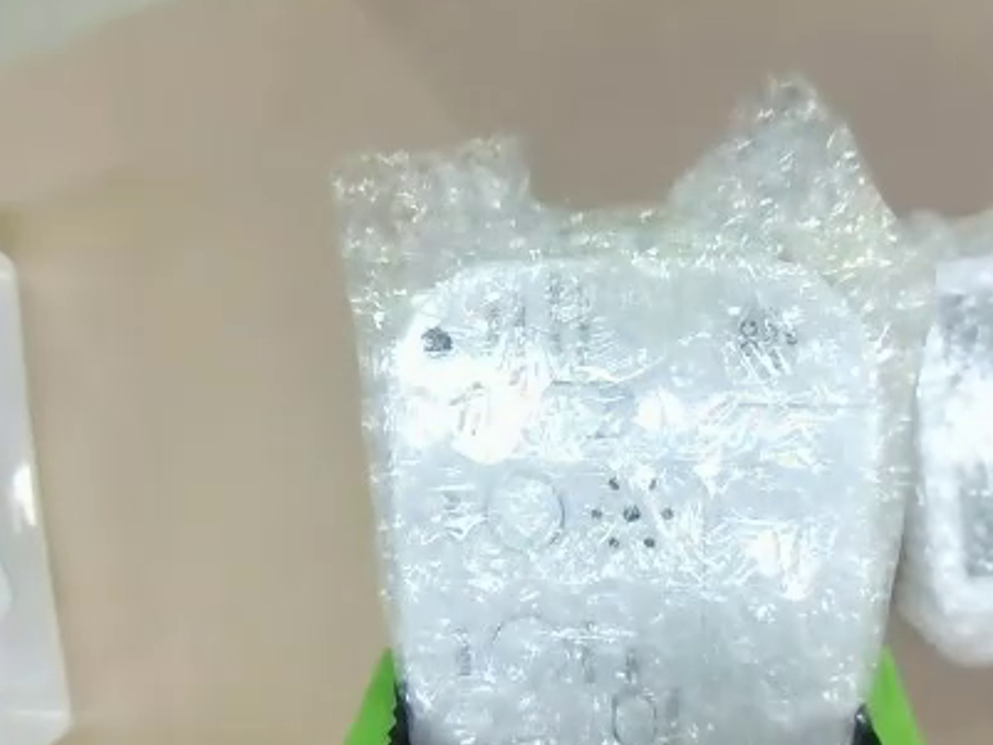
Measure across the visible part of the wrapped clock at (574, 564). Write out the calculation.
Actual span: about 7.2 cm
Endpoints: (385, 587), (901, 525)
Span in the image = sqrt((901 - 385)^2 + (587 - 525)^2) = 520 px
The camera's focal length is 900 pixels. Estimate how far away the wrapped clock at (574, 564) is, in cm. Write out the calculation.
Depth = focal length * actual span / span in the image = 900 * 7.2 / 520 = 12.5 cm
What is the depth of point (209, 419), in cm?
43.3
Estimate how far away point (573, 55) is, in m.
0.392
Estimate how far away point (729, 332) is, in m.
0.111
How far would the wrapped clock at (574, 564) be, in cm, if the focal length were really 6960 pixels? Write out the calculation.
Depth = focal length * actual span / span in the image = 6960 * 7.2 / 520 = 96.4 cm
